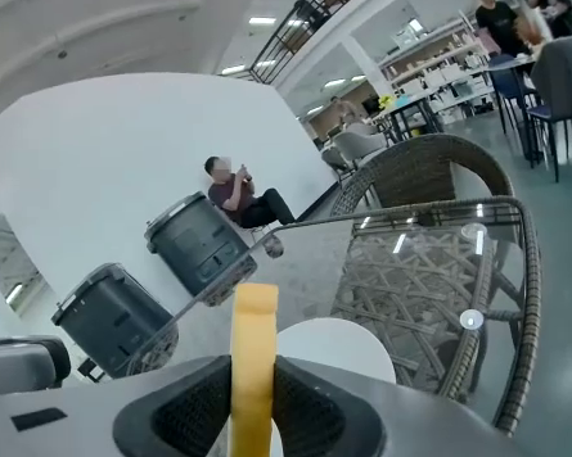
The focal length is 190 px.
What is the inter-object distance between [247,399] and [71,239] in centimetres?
215.9

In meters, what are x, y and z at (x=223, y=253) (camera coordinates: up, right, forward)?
(-0.175, -0.450, 1.331)

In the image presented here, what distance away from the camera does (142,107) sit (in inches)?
65.99

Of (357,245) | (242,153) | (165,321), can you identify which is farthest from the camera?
(242,153)

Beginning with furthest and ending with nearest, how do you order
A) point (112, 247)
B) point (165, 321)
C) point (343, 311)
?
point (112, 247) → point (165, 321) → point (343, 311)

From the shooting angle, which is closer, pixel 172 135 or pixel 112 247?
pixel 112 247

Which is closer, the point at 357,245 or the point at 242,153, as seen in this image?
the point at 357,245

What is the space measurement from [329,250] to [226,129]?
2455 mm

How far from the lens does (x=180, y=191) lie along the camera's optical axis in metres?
1.821

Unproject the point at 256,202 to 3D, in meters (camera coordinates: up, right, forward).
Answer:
(0.263, -0.284, 1.899)

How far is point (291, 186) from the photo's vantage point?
2762 mm

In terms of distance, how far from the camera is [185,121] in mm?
1970

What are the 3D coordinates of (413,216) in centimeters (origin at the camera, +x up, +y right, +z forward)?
(2.5, 20.7, 30.1)

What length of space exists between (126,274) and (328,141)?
8.950 meters

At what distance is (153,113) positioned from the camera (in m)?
1.749

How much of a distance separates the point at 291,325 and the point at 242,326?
0.657ft

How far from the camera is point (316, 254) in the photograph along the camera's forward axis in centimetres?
38.5

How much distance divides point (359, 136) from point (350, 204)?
1149 mm

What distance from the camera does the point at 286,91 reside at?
468.9 cm

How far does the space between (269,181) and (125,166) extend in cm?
168.0

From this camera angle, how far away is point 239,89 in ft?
8.339

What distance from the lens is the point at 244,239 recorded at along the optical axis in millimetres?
2017
